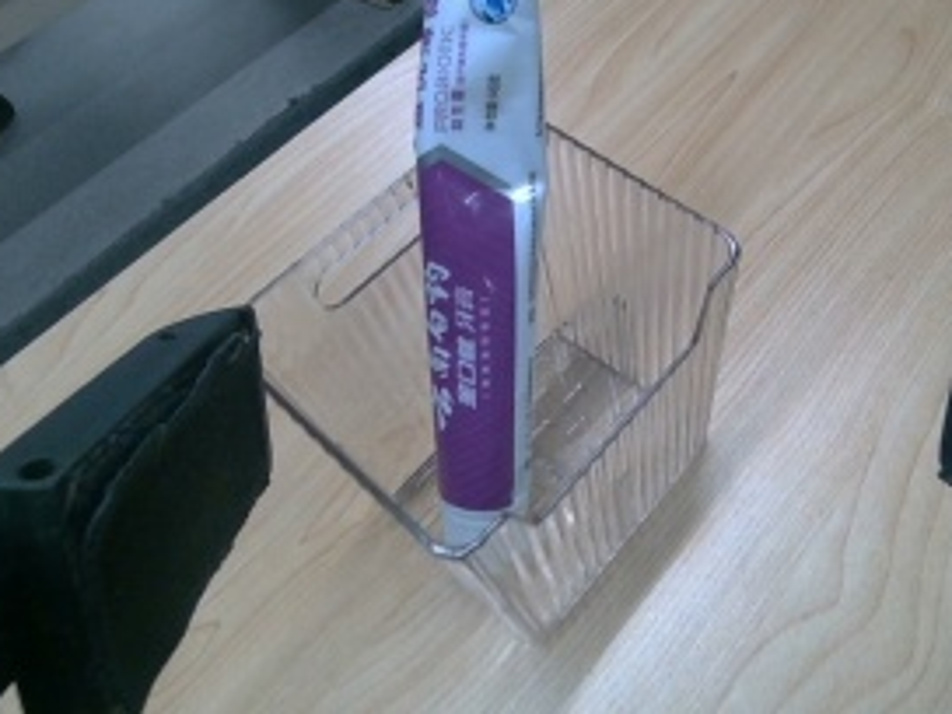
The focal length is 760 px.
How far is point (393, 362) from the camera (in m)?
0.251
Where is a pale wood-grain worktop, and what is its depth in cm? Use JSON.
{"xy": [901, 99], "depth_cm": 36.6}
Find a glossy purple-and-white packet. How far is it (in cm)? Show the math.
Position in the image: (481, 225)
Opposite edges: (422, 235), (537, 230)
Size in the image = √((537 - 422)² + (235 - 230)²) = 115 px
Actual size ≈ 3.3 cm
Depth = focal length · actual size / size in the image = 760 · 3.3 / 115 = 21.8 cm
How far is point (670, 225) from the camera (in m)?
0.211
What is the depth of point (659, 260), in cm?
22.6
